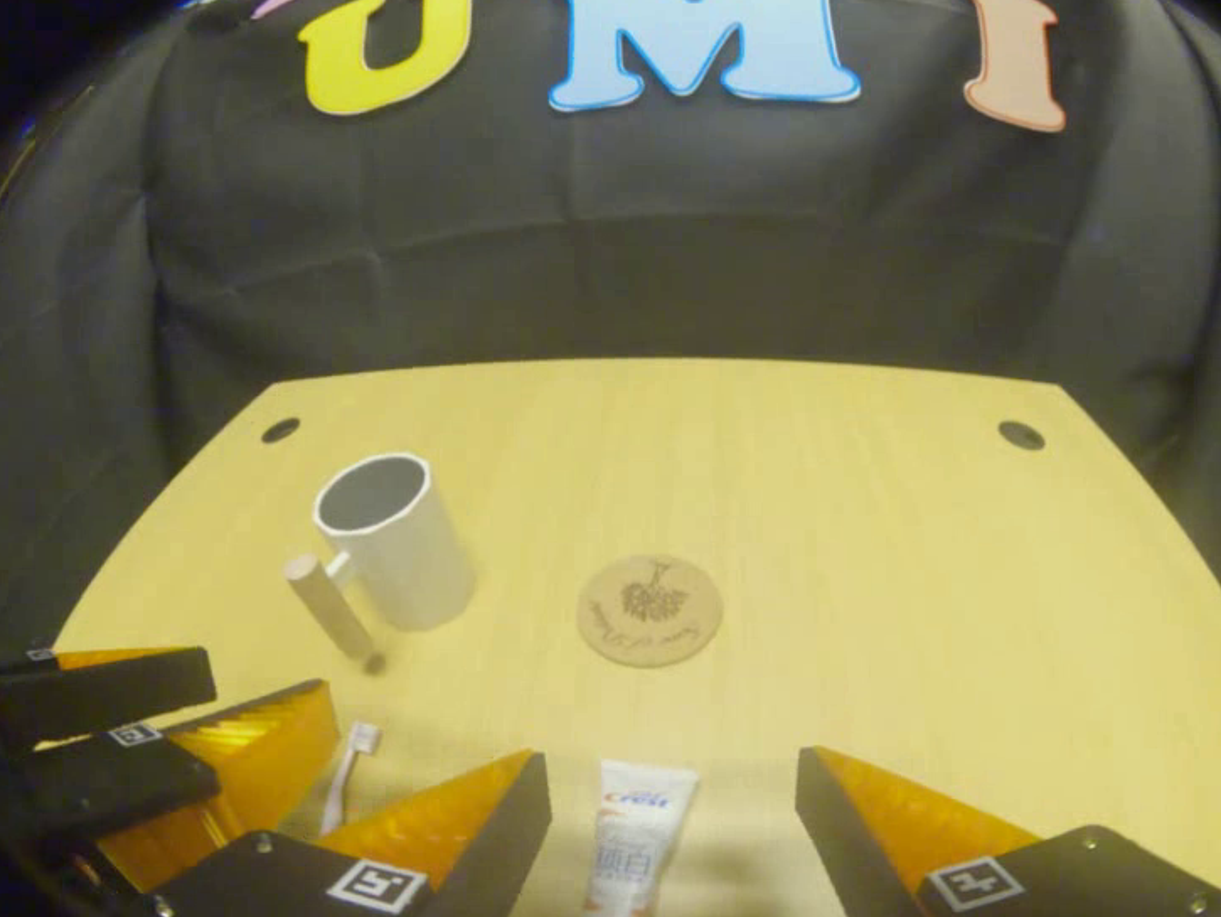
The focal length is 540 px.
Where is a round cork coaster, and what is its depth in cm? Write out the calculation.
Location: (649, 605)
Opposite edges: (578, 611), (721, 611)
Span in pixels = 721 - 578 = 143 px
Physical span ~ 8.5 cm
Distance = focal length * physical span / span in pixels = 540 * 8.5 / 143 = 32.1 cm
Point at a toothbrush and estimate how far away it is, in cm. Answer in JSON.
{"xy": [364, 735], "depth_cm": 23.4}
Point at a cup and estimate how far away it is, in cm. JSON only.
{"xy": [356, 513], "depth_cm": 28.3}
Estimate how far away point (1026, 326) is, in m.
0.57
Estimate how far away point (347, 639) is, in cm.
23.7
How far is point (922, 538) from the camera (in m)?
0.36
